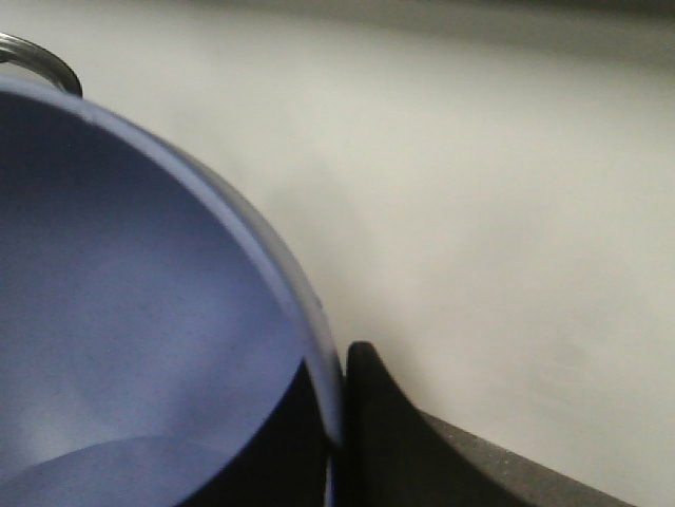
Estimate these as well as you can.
Point [138, 69] lies at roughly 390 millimetres from the camera.
Measured in 3D, the distance from point [558, 480] to point [100, 389] is 320 millimetres.
The distance from the camera to point [100, 389] is 154 millimetres.
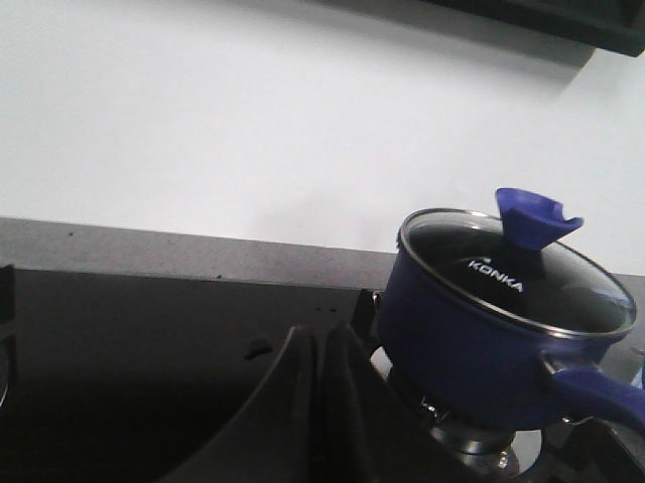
Point [608, 113] lies at roughly 632 millimetres from the camera.
Measured in 3D, the distance from point [316, 223] to point [471, 425] is 328 millimetres.
The distance from the camera to point [521, 386] is 308 millimetres.
